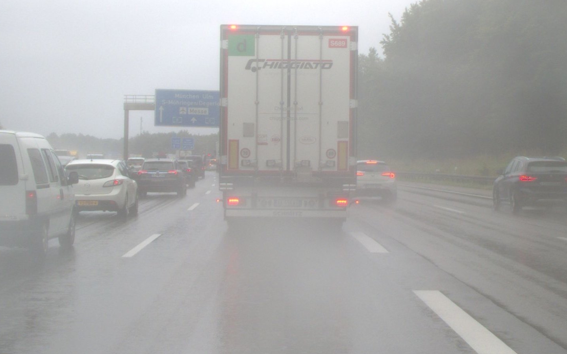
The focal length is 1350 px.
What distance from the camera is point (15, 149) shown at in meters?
18.9

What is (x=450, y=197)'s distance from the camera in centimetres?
2500

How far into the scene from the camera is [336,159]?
82.6 feet

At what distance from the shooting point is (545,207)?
35827 millimetres

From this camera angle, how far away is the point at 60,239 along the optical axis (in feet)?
62.1

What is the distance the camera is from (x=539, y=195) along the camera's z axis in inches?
1415

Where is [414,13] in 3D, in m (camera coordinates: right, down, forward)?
(2.43, -3.02, 24.98)

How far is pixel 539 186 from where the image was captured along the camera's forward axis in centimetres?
3596

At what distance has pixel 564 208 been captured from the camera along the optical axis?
36163 mm

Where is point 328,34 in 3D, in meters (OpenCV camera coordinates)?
(0.84, -2.66, 25.19)

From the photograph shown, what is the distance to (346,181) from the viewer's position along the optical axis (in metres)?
25.2

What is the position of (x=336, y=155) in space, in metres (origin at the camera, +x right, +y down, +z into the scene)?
(0.98, -0.40, 25.03)

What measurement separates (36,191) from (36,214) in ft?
1.02
